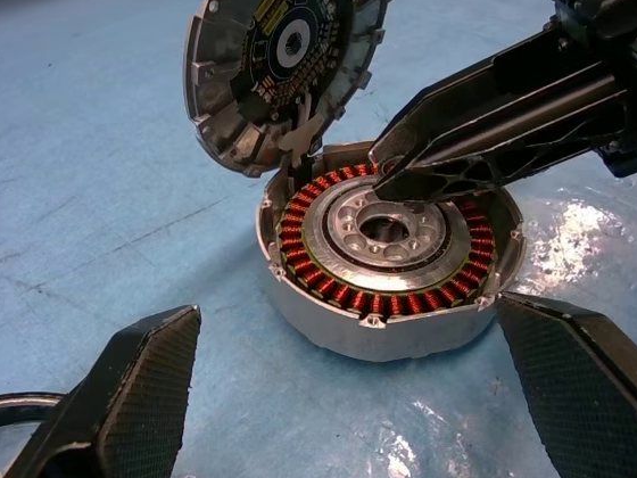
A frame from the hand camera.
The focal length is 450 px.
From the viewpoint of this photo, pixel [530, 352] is 92 millimeters away.
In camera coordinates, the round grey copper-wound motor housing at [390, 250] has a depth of 152 millimeters.
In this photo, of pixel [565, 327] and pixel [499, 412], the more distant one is pixel [499, 412].
